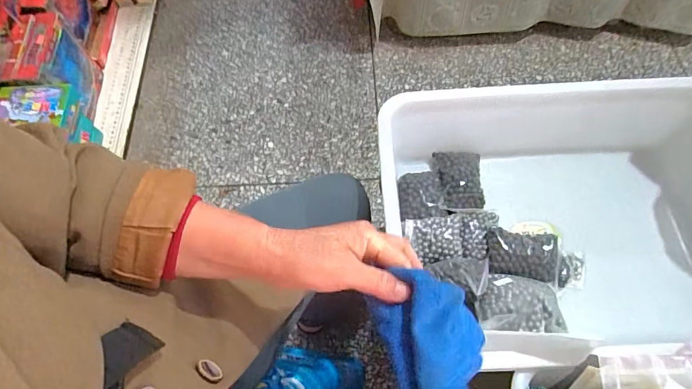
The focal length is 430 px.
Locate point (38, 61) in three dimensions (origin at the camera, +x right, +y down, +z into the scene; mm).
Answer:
(-671, -289, 933)

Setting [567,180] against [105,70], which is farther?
[105,70]

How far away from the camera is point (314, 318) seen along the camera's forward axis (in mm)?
905

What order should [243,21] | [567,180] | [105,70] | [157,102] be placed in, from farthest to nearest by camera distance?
[243,21]
[157,102]
[105,70]
[567,180]

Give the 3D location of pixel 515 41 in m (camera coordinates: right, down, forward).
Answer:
(0.575, -0.519, 1.454)

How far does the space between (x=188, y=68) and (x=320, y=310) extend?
35.18 inches

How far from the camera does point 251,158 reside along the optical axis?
47.62 inches

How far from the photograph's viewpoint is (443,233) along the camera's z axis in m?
0.586

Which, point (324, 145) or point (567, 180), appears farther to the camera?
point (324, 145)

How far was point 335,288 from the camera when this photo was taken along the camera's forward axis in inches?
13.63

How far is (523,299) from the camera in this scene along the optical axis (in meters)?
0.509

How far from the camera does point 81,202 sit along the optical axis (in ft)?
1.070

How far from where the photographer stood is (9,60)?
0.900 meters

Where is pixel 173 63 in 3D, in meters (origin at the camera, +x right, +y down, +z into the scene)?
(-0.543, -0.410, 1.347)

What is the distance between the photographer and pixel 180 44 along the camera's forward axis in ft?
4.564

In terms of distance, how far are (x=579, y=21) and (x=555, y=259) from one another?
1166 mm

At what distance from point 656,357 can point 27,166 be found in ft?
1.758

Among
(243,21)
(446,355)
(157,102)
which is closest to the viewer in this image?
(446,355)

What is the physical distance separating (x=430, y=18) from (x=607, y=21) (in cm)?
64.8

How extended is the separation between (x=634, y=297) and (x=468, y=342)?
0.386 metres

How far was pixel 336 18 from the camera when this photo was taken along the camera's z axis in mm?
1411

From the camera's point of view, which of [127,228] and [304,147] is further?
[304,147]

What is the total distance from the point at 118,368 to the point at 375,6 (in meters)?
1.284
